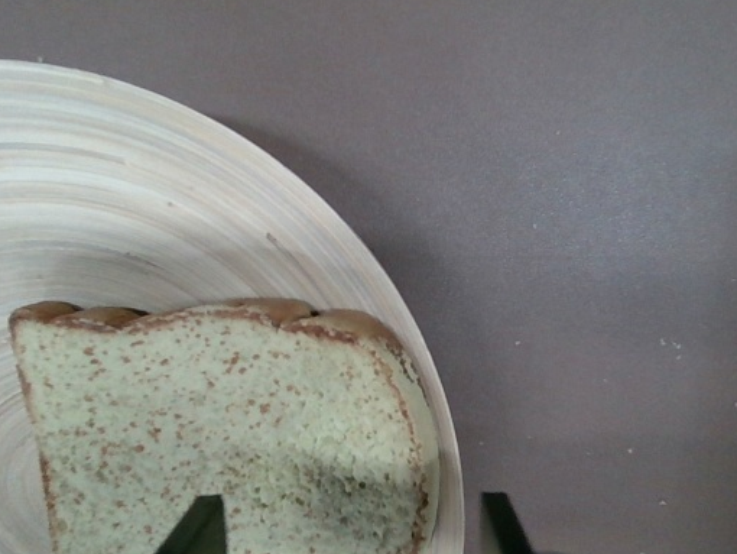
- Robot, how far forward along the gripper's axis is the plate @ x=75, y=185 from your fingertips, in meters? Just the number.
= 0.034
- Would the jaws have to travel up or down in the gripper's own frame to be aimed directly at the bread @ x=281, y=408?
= up
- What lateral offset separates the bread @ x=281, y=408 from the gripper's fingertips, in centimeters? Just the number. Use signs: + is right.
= -2.4
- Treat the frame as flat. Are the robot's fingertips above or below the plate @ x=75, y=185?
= below
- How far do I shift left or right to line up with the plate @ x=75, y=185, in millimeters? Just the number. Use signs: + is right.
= -94
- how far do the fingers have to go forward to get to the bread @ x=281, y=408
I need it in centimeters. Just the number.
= 1.9
